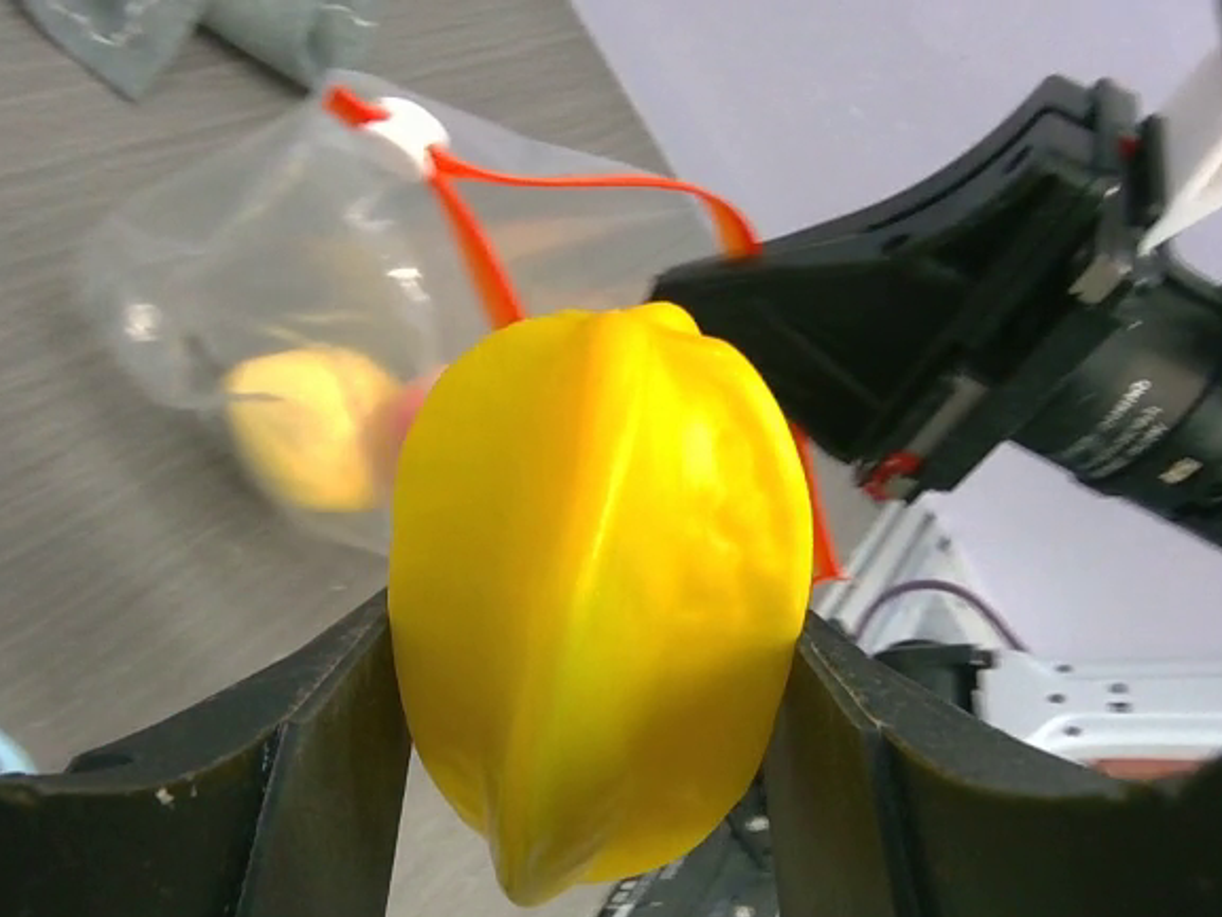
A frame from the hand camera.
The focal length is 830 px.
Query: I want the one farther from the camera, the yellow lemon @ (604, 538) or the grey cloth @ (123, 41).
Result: grey cloth
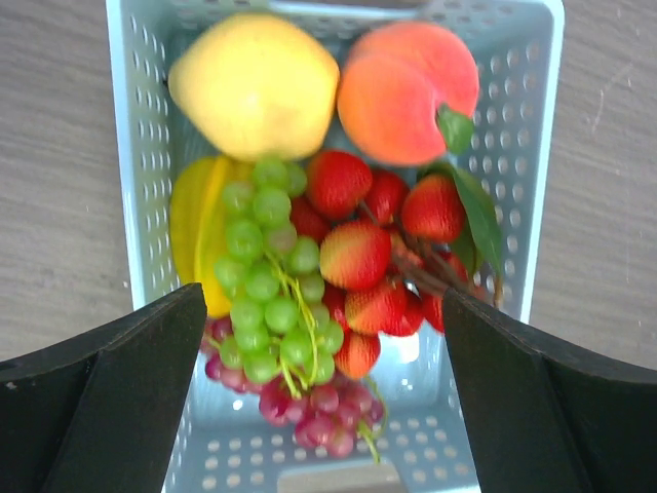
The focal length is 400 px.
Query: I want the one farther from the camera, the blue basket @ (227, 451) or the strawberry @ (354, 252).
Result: blue basket
